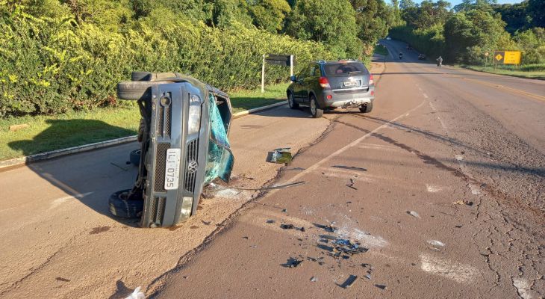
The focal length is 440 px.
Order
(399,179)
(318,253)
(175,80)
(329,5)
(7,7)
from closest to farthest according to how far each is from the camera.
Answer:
(318,253) < (175,80) < (399,179) < (7,7) < (329,5)

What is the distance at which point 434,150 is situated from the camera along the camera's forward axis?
341 inches

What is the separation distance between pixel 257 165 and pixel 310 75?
727cm

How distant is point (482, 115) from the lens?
44.7 ft

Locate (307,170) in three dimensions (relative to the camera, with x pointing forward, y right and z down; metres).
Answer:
(7.32, 0.57, 0.34)

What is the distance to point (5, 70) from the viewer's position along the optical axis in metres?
10.6

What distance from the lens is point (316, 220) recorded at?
508 centimetres

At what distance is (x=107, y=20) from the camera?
26.8m

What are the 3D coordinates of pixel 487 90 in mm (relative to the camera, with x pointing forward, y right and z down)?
(22875, 11042, -3015)

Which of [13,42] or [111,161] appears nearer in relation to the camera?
[111,161]

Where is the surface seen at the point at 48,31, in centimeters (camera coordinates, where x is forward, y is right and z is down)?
(1165, -588, -310)

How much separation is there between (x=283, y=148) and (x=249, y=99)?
1005 cm

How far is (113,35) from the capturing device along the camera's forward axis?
46.0 ft

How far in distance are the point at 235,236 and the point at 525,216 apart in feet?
11.1

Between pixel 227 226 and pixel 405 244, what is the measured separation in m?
1.92

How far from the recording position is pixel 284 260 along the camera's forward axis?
4.14 m

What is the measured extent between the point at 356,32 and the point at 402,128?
136ft

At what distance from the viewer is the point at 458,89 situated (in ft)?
78.9

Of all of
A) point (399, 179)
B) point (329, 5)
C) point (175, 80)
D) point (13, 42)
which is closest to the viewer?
point (175, 80)

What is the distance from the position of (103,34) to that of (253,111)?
5.33 m

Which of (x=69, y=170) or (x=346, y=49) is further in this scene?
(x=346, y=49)

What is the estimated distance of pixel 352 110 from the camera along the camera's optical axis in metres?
15.1

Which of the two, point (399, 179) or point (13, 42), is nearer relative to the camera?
point (399, 179)
